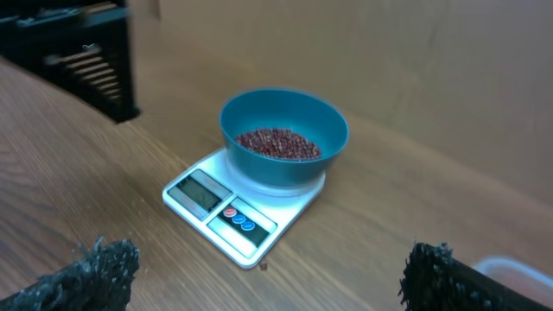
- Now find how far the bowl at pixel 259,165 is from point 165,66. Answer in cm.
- 48.9 cm
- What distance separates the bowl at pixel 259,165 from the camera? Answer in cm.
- 31.5 cm
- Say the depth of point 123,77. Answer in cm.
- 18.0 cm
